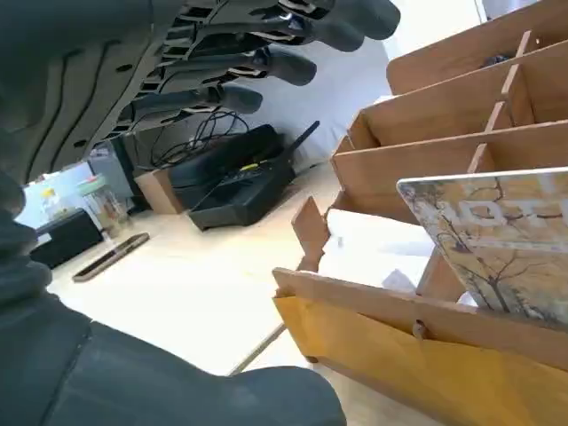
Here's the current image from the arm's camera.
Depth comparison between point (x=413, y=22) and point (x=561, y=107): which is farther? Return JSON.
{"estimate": "point (x=413, y=22)"}

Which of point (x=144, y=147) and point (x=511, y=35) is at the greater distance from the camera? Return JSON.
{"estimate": "point (x=144, y=147)"}

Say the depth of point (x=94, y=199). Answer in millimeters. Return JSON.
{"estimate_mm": 1057}

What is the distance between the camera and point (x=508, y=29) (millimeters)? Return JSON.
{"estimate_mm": 198}

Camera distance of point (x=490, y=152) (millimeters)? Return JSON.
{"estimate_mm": 161}

